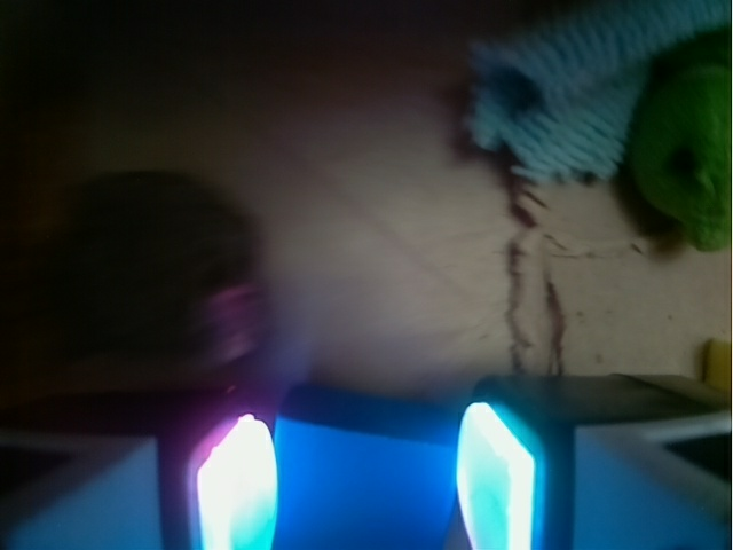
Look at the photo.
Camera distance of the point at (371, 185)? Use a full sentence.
In this image, the depth of the point at (371, 185) is roughly 107 millimeters.

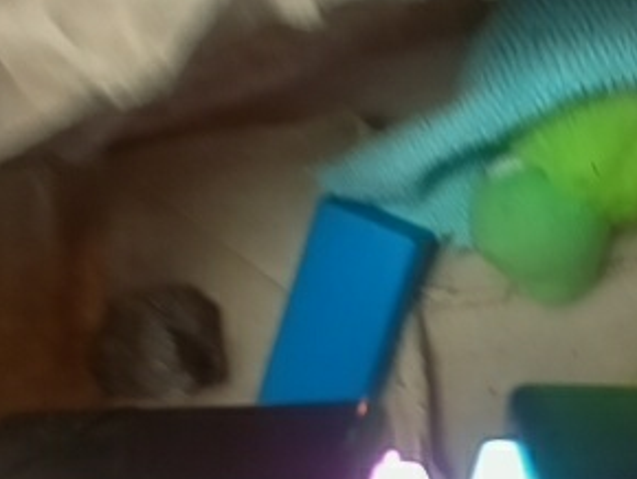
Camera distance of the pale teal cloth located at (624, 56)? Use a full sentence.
In this image, the depth of the pale teal cloth located at (624, 56) is roughly 155 millimeters.

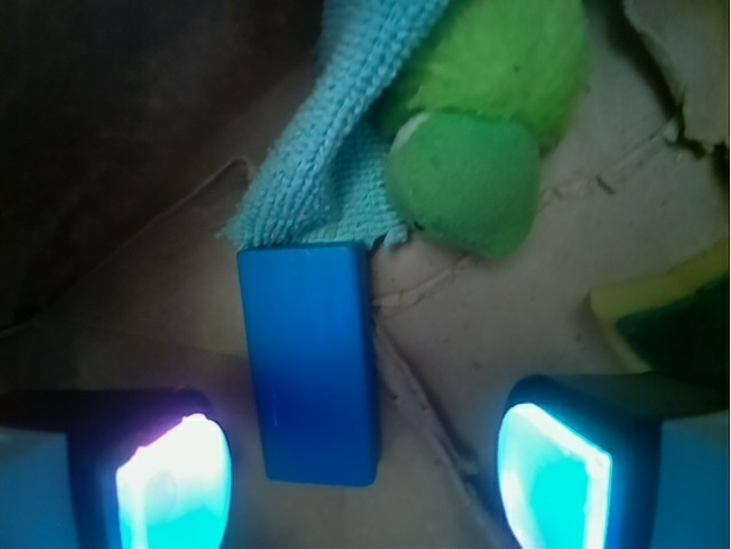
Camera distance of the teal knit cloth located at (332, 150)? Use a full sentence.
In this image, the depth of the teal knit cloth located at (332, 150) is roughly 94 millimeters.

